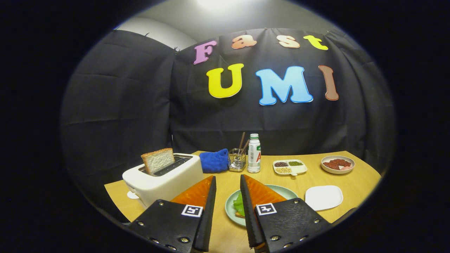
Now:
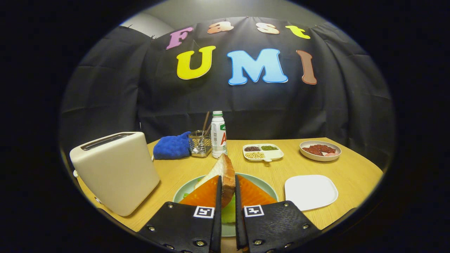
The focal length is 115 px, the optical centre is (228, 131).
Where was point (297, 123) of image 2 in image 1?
[320, 139]
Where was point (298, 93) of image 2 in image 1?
[322, 110]
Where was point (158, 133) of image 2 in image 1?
[191, 146]
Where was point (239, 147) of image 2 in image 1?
[270, 163]
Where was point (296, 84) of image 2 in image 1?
[320, 102]
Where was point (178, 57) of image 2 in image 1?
[207, 73]
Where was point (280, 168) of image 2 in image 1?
[303, 180]
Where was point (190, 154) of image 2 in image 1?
[228, 169]
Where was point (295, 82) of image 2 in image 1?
[319, 99]
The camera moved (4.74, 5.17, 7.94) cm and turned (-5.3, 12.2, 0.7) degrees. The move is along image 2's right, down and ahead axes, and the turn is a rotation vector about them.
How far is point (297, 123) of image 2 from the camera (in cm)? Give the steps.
Same point in image 1: (320, 139)
Lens distortion: too large to triangulate
Estimated depth ≈ 62.8 cm
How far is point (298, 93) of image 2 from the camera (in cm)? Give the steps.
Same point in image 1: (322, 110)
Lens distortion: too large to triangulate
Estimated depth ≈ 57.8 cm
